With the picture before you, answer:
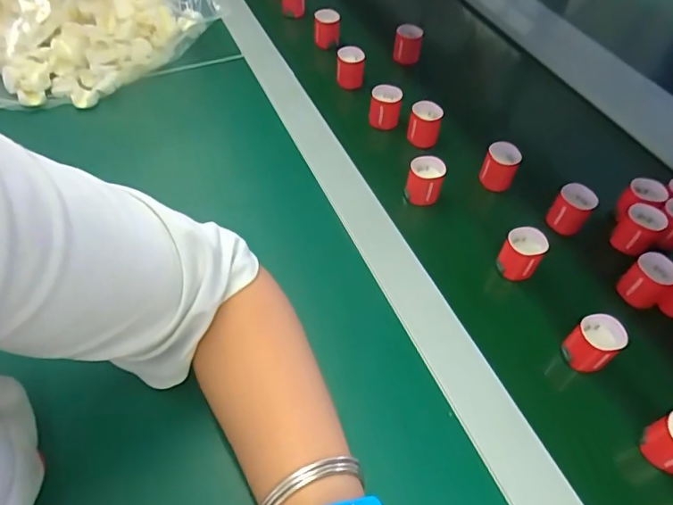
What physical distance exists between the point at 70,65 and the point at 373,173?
1.175 ft

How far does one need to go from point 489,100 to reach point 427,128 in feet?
2.45

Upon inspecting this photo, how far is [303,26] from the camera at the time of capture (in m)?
0.68

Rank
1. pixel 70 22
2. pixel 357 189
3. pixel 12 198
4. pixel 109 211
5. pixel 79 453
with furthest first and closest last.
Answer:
pixel 70 22 > pixel 357 189 > pixel 79 453 > pixel 109 211 > pixel 12 198

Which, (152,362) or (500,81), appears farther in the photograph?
(500,81)

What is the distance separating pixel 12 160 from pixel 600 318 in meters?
0.36

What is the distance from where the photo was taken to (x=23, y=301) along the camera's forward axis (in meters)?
0.20

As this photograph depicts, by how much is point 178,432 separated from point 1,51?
17.74 inches

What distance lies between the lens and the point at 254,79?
0.58 m

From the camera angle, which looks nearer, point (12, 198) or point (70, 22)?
point (12, 198)

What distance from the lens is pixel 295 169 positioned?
49.7 cm

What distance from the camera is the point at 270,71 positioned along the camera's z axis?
0.58 metres

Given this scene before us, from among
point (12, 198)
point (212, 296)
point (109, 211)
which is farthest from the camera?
point (212, 296)

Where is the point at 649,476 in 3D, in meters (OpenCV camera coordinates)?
(0.218, 0.156, 0.348)

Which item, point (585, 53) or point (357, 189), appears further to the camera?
point (585, 53)

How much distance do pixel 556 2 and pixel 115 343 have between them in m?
1.20

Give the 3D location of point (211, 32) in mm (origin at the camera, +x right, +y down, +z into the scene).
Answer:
(-141, -250, 566)

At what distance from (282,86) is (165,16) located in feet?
0.51

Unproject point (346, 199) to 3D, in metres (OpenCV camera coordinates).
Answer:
(0.009, -0.048, 0.453)

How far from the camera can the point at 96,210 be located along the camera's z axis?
0.769ft

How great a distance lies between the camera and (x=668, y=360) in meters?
0.40

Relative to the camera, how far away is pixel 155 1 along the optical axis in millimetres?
564

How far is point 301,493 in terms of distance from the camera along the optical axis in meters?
0.24
